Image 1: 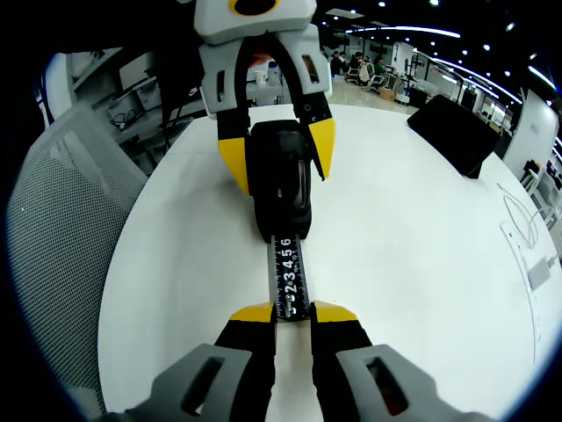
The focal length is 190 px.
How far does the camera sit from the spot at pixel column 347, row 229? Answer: The depth is 167 mm.
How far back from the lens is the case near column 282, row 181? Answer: Its depth is about 122 mm.
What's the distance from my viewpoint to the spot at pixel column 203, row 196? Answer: The depth is 201 mm.
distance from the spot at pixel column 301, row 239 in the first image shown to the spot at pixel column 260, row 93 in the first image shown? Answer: It comes to 896 mm.
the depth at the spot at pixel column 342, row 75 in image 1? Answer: It's about 3850 mm away.
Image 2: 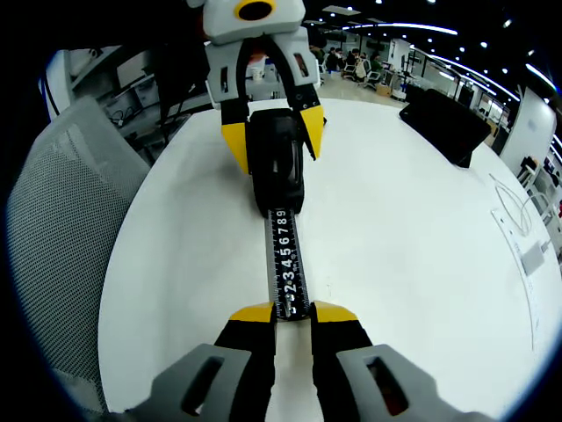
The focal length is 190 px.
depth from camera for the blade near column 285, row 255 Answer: 140 mm or so.
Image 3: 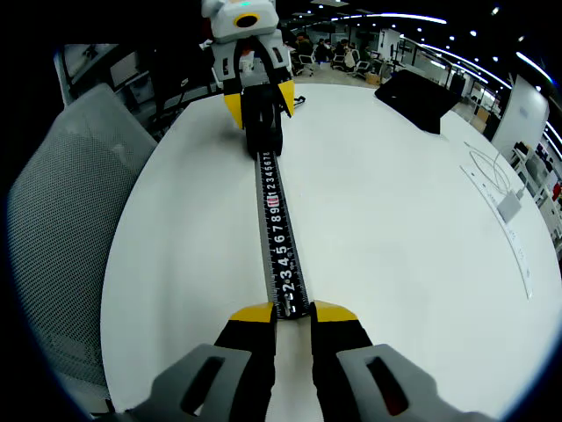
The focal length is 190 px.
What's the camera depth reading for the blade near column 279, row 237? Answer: It's 151 mm away.
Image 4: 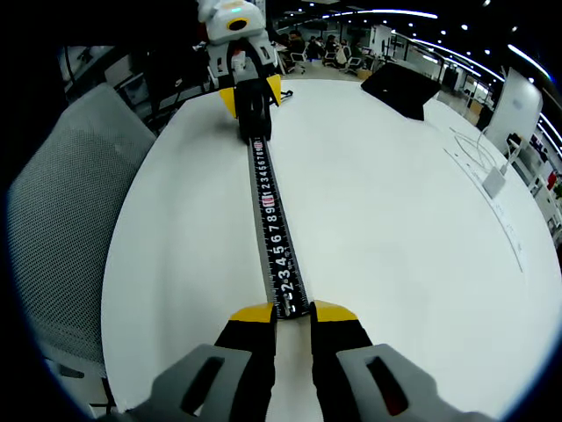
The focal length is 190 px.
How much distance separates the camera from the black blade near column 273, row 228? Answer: Roughly 155 mm.
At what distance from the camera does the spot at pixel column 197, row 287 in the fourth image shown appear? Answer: It's 133 mm away.
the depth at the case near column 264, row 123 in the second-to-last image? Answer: That's 192 mm.
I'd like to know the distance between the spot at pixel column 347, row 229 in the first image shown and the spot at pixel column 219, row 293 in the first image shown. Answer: The distance is about 124 mm.
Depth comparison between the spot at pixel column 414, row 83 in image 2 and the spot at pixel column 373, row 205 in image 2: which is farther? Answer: Looks like the spot at pixel column 414, row 83 in image 2.
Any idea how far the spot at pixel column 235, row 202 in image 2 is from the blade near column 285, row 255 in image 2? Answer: Looks like 85 mm.
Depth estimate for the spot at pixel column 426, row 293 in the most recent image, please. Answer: I'd say 123 mm.
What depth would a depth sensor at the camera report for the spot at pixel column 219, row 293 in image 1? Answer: Close to 129 mm.
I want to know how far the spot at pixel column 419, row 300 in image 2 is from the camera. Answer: Approximately 118 mm.
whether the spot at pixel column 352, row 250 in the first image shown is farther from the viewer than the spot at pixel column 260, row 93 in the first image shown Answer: no
